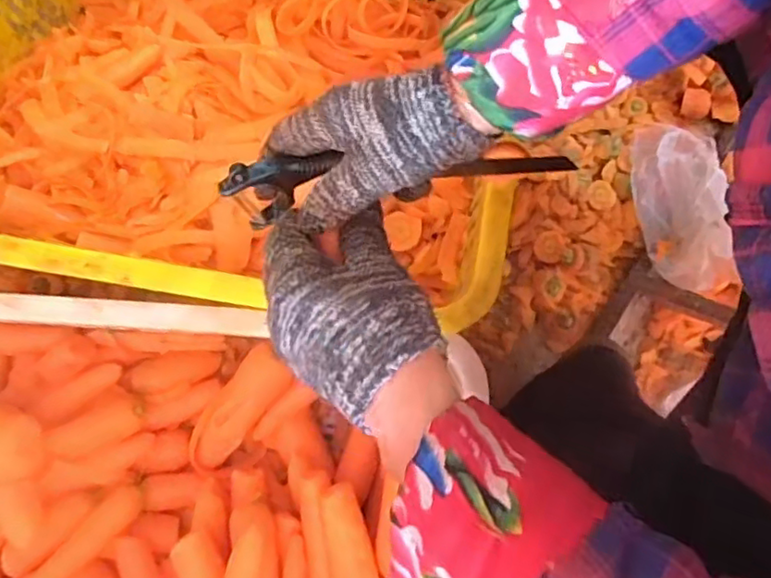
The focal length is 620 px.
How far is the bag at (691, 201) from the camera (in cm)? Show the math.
Edge pixels: (675, 126), (694, 294)
Physical size: about 18.6 cm
Apparent size = sqrt((694 - 675)^2 + (294 - 126)^2) = 169 px
Distance from the camera = focal length * physical size / apparent size = 620 * 18.6 / 169 = 68.2 cm
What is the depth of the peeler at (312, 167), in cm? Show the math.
Edge pixels: (252, 221), (574, 162)
Physical size: about 18.2 cm
Apparent size = sqrt((574 - 252)^2 + (221 - 162)^2) = 327 px
Distance from the camera = focal length * physical size / apparent size = 620 * 18.2 / 327 = 34.5 cm
